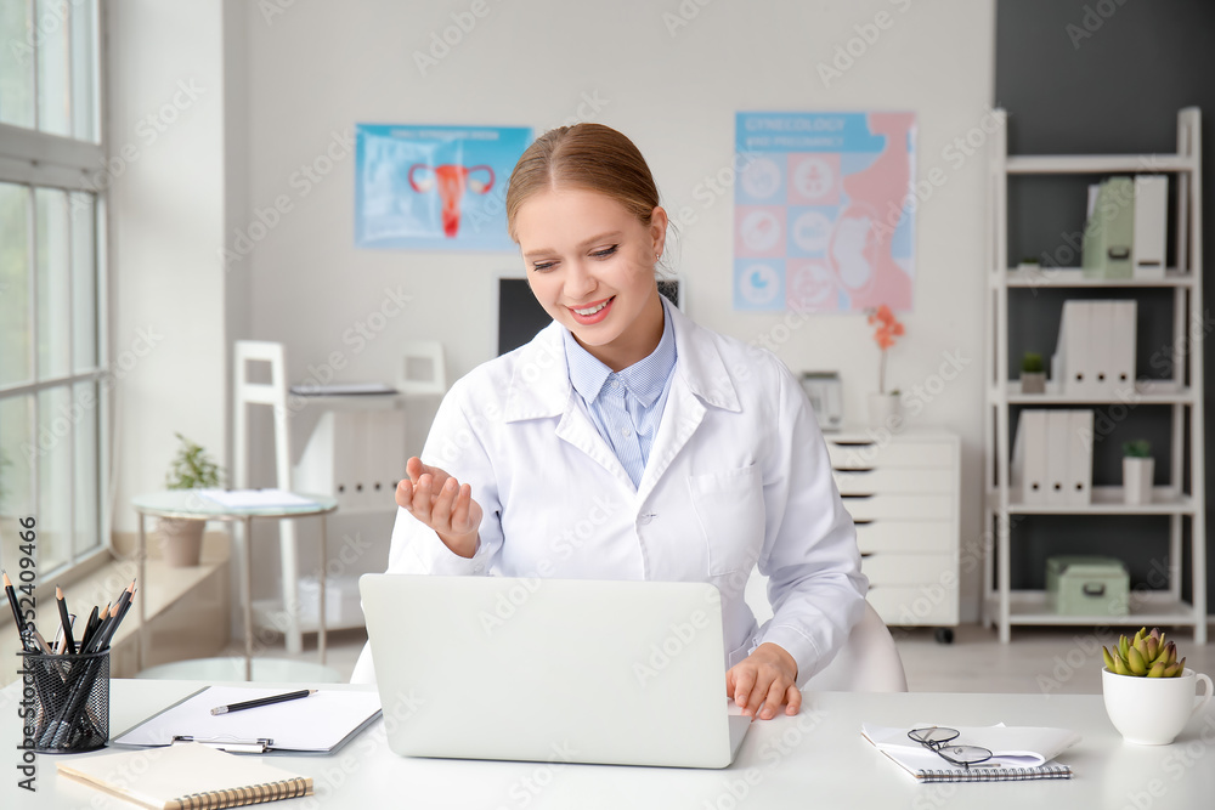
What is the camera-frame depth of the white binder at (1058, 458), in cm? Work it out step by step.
Opposite edges: (1058, 410), (1055, 506)
Physical span parallel to the image plane ≈ 34.3 cm
Span in pixels = sqrt((1058 - 1055)^2 + (506 - 410)^2) = 96 px
Focal length ≈ 1210 px
Distance = focal length * physical span / span in pixels = 1210 * 34.3 / 96 = 432.3 cm
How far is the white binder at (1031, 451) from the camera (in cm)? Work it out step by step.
Opposite edges: (1029, 409), (1028, 504)
Physical span parallel to the image plane ≈ 34.0 cm
Span in pixels = sqrt((1029 - 1028)^2 + (504 - 409)^2) = 95 px
Distance = focal length * physical span / span in pixels = 1210 * 34.0 / 95 = 433.1 cm
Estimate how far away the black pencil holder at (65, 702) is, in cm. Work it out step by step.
Opposite edges: (65, 654), (65, 753)
Physical span parallel to the image plane ≈ 9.9 cm
Span in pixels = 753 - 654 = 99 px
Distance = focal length * physical span / span in pixels = 1210 * 9.9 / 99 = 121.0 cm
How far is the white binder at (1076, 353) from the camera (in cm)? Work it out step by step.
Opposite edges: (1074, 300), (1073, 395)
Physical span parallel to the image plane ≈ 33.7 cm
Span in pixels = sqrt((1074 - 1073)^2 + (395 - 300)^2) = 95 px
Distance = focal length * physical span / span in pixels = 1210 * 33.7 / 95 = 429.2 cm
